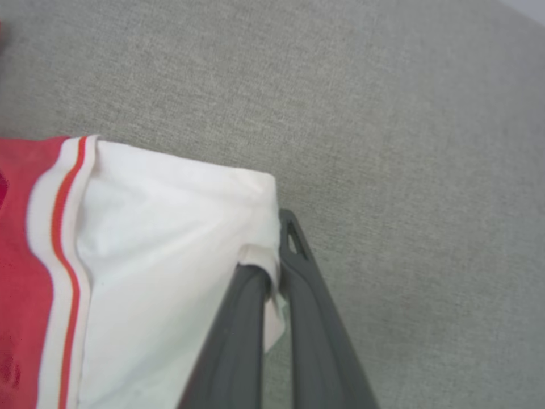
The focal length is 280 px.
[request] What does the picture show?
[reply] A dark gripper is at the corner of a red and white piece of fabric lying on a grey textured surface.
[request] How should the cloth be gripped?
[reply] Pinch its edge gently.
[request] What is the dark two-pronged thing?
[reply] It is the gripper.
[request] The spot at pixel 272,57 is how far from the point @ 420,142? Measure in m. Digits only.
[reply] 0.111
